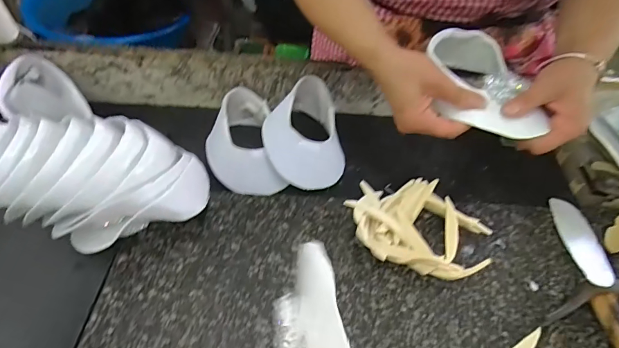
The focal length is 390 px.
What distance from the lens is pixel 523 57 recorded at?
1.787 ft

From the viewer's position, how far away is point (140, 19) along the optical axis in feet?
3.72

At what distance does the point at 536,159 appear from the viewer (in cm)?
59.1

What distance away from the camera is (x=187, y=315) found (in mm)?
387

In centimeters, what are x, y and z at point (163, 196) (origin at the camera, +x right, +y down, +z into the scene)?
(-15.6, 2.4, 41.3)

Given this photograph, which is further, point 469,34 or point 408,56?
point 469,34

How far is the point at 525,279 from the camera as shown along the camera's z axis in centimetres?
42.8

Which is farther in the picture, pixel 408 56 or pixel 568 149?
pixel 568 149

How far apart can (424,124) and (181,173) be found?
26.9cm

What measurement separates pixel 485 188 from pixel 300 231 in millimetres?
276

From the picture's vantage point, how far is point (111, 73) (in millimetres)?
590

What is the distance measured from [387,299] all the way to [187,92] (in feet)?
1.43

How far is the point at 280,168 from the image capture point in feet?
1.66

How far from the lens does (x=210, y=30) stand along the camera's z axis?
165.2 cm

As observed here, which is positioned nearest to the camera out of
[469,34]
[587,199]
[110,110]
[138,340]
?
[138,340]

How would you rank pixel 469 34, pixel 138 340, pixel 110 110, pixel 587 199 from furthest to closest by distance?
pixel 110 110 → pixel 587 199 → pixel 469 34 → pixel 138 340

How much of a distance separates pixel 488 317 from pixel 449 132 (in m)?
0.20

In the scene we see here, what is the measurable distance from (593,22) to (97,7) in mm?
1189

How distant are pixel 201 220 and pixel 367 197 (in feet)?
0.65

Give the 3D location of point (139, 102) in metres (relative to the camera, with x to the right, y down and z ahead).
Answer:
(-0.274, -0.116, 0.624)

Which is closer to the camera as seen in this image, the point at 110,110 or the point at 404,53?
the point at 404,53

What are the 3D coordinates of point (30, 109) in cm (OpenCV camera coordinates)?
(-36.6, -8.4, 50.7)

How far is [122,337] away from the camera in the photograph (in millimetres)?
369
